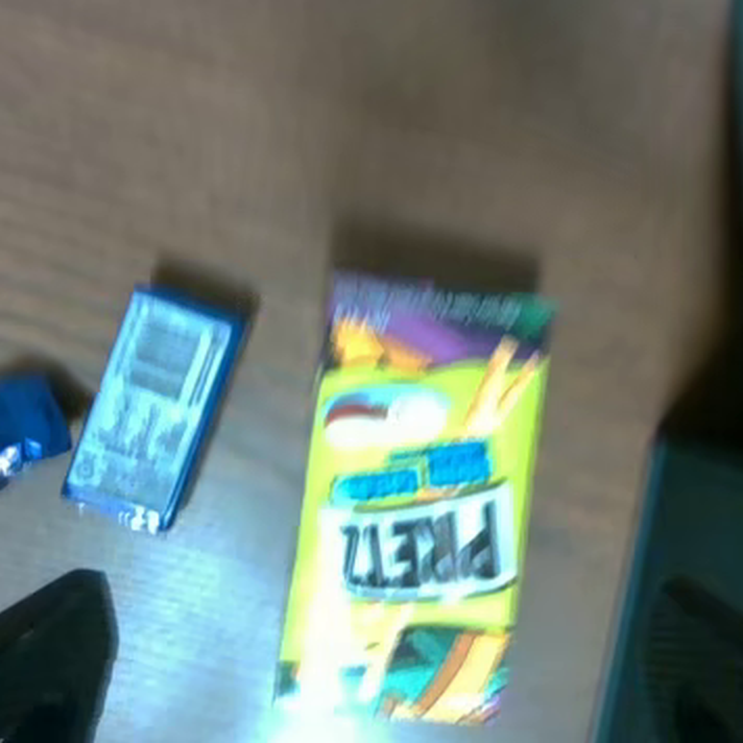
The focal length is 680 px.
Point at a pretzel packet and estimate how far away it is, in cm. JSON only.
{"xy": [435, 364], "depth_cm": 22.0}
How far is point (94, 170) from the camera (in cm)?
24.3
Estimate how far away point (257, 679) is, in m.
0.258
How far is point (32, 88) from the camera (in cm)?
24.0
